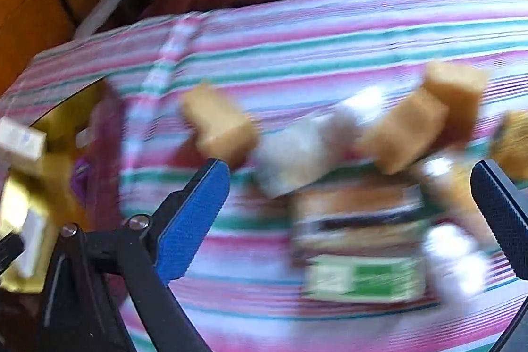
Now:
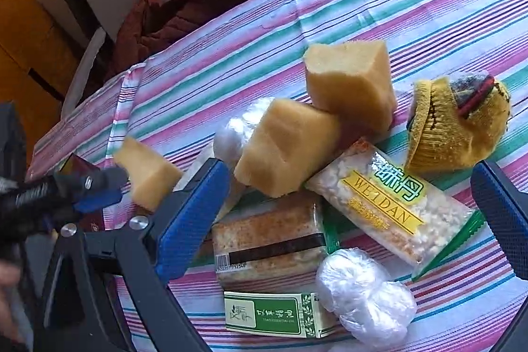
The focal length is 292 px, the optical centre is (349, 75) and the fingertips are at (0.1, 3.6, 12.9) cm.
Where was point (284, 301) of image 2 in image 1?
[381, 266]
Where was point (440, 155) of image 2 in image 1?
[515, 164]
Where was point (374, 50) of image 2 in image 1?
[483, 78]
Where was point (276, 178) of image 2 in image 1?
[400, 156]
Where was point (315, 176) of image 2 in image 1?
[417, 163]
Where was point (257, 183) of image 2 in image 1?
[383, 158]
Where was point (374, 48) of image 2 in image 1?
[483, 76]
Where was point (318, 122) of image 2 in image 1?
[436, 120]
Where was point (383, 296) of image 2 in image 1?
[472, 266]
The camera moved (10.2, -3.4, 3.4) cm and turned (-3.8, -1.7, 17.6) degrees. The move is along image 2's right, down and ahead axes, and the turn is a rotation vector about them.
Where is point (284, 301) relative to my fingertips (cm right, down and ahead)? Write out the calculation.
Same point in image 1: (381, 266)
Lens distortion: too large to triangulate
Depth by eye ≈ 13.5 cm
Right of the camera ≈ -4.0 cm
Down from the camera ≈ 13.8 cm
From the fingertips = (right, down, depth) - fingertips = (-4.0, 13.8, 13.5) - (0.1, 3.6, 12.9) = (-4.1, 10.2, 0.6) cm
Would the fingertips close on that exact spot? no
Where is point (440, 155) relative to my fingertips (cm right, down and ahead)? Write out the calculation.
Same point in image 1: (515, 164)
Lens distortion: too large to triangulate
Depth by eye ≈ 16.9 cm
Right of the camera ≈ 5.6 cm
Down from the camera ≈ 4.9 cm
From the fingertips = (right, down, depth) - fingertips = (5.6, 4.9, 16.9) - (0.1, 3.6, 12.9) = (5.5, 1.3, 4.0) cm
Would the fingertips close on that exact spot? no
